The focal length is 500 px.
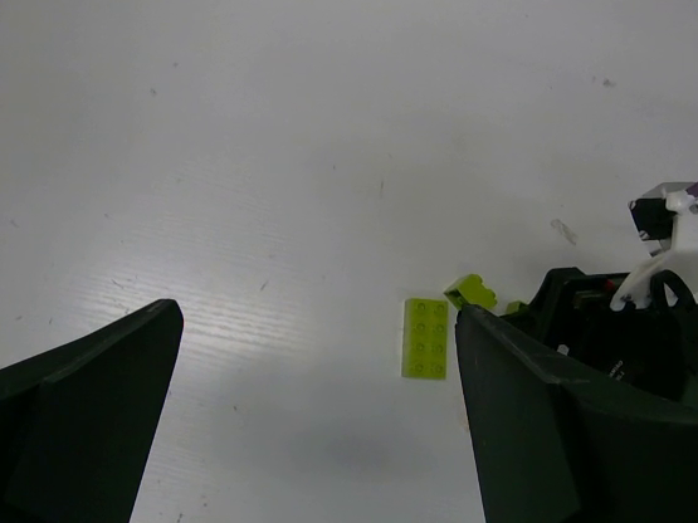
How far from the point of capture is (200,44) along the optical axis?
43.7 centimetres

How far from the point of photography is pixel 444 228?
0.44 metres

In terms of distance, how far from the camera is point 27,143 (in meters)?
0.39

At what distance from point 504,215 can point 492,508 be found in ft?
1.21

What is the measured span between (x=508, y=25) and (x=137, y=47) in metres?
0.36

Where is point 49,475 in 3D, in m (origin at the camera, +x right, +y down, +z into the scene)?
(-0.052, 0.037, 0.083)

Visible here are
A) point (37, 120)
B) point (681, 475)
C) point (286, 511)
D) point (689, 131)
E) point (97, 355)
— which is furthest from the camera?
point (689, 131)

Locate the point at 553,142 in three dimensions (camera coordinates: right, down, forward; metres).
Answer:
(0.195, -0.113, 0.475)

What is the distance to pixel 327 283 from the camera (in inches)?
16.26

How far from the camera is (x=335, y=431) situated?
15.38 inches

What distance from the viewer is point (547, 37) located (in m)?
0.50

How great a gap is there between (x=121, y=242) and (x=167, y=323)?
0.29m

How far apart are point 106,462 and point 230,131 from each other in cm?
36.3

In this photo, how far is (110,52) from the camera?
42.2 cm

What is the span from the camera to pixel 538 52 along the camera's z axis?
49.3 cm

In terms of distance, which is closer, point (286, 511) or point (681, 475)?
point (681, 475)

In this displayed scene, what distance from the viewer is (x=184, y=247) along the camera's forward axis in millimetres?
399

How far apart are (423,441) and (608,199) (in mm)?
285

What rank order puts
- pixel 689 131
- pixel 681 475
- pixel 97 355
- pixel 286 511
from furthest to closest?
pixel 689 131
pixel 286 511
pixel 97 355
pixel 681 475

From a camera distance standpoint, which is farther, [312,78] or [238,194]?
[312,78]

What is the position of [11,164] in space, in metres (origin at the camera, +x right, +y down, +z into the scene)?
(-0.275, -0.080, 0.389)

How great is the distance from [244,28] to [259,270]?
0.745 feet

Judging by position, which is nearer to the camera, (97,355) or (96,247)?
(97,355)
